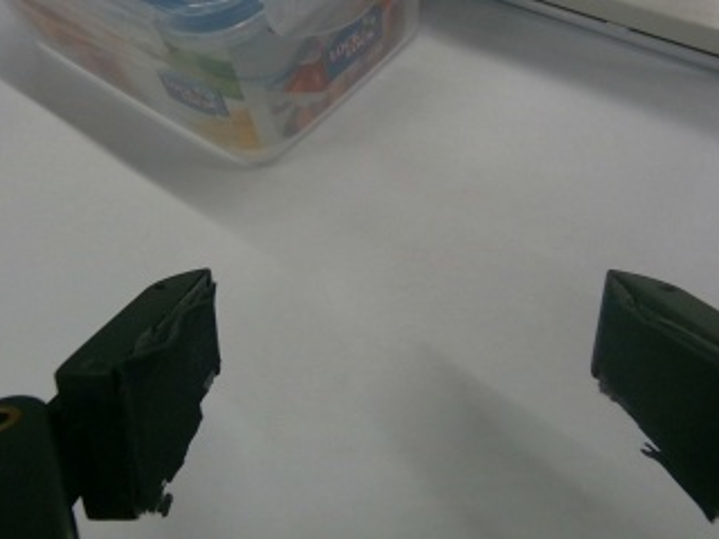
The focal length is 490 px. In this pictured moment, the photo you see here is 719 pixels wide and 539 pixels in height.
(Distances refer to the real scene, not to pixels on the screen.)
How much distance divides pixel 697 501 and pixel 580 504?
0.06 m

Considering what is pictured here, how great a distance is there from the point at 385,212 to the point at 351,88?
66 mm

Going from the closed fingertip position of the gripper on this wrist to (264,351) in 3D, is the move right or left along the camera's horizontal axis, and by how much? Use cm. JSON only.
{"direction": "left", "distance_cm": 4.0}

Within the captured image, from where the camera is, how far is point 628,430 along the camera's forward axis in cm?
13.5

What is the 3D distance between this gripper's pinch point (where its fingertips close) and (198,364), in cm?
4.8

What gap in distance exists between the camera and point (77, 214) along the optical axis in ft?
0.63

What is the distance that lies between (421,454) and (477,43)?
0.18 meters

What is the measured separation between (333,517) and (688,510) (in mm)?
92

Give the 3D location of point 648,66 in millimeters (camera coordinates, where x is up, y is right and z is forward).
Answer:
(86, 122, 203)

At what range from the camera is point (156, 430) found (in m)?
0.07

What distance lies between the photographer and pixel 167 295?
84 millimetres

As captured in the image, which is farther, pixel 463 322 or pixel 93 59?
pixel 93 59

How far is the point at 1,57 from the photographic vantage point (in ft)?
0.82

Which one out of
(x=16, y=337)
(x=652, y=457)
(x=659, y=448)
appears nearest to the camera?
(x=659, y=448)

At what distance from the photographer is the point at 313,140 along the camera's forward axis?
0.20 m

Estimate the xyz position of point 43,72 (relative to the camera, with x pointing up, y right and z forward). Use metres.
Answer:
(0.097, -0.156, 0.241)

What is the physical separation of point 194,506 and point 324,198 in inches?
4.34

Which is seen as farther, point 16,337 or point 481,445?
point 16,337

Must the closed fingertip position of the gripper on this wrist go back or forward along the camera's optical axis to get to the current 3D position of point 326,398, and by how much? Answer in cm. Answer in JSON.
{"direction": "forward", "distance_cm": 3.5}

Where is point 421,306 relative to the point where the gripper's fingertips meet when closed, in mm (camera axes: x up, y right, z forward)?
(-6, 11, 48)

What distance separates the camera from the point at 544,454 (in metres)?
0.13

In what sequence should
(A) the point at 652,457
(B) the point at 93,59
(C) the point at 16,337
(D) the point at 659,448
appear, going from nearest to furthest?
(D) the point at 659,448 < (A) the point at 652,457 < (C) the point at 16,337 < (B) the point at 93,59

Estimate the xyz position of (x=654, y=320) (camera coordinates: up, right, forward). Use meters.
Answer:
(-0.008, 0.047, 0.078)

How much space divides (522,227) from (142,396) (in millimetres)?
139

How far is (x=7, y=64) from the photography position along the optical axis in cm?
24.8

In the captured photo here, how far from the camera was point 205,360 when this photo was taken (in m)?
0.09

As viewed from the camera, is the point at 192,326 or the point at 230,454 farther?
the point at 230,454
